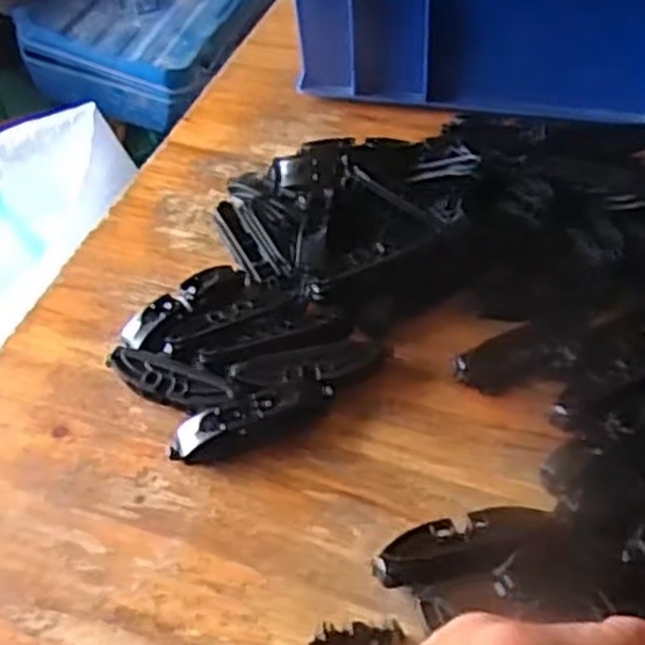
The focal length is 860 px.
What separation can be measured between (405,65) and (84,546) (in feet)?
1.21

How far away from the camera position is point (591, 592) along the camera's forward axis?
344 mm

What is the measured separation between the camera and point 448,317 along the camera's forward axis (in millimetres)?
460

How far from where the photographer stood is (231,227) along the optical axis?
1.647 ft

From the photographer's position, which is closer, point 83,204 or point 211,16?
point 83,204

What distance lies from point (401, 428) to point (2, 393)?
210mm

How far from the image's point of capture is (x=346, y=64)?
22.94 inches

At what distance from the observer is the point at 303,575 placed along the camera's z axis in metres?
0.37

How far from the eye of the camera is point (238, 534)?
0.39 m

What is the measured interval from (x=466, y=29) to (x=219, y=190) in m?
0.19

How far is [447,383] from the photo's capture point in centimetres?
43.7

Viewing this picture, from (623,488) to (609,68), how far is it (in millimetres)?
284

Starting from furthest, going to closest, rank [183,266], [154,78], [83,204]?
[154,78]
[83,204]
[183,266]

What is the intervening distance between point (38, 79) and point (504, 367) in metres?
1.10

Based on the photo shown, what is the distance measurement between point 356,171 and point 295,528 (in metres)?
0.21

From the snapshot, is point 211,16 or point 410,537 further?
point 211,16

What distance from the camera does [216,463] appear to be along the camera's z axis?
0.41m

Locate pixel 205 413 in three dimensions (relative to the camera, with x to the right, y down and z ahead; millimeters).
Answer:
(-57, 44, 415)

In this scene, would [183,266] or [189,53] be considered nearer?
[183,266]

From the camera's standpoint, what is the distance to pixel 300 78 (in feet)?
2.02

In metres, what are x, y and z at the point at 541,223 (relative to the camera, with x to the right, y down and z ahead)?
(0.120, -0.055, 0.480)

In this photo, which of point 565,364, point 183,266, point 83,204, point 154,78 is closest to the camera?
point 565,364

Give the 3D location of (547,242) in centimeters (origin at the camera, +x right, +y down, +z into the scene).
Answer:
(12.3, -4.4, 47.5)
